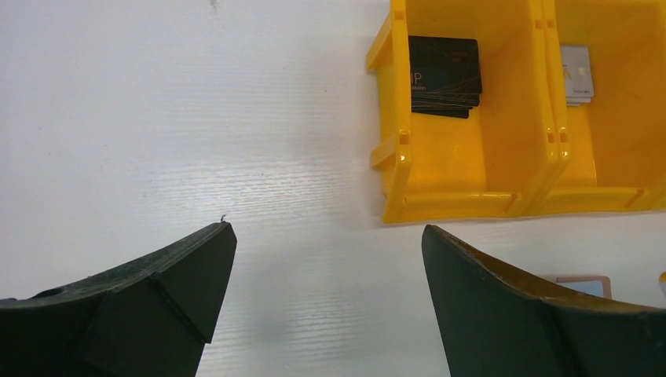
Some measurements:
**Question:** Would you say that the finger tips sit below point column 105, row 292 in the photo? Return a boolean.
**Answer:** False

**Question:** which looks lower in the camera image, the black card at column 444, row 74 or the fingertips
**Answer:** The fingertips

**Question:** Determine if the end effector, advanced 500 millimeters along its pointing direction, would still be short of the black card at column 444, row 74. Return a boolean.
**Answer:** False

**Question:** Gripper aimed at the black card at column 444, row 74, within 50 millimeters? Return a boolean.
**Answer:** False

